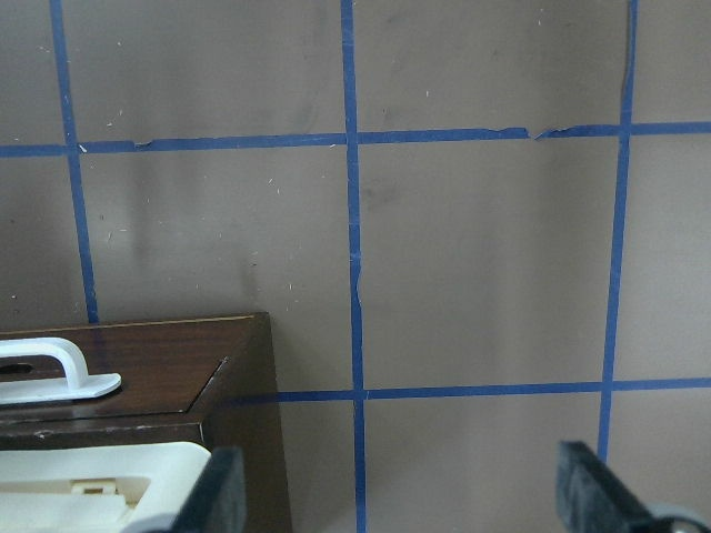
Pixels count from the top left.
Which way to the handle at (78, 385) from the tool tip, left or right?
Left
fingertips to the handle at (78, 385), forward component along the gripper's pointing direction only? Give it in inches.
Approx. 6.4 inches
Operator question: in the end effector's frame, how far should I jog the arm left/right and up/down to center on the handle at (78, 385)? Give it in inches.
Left 7.5 inches, down 1.3 inches
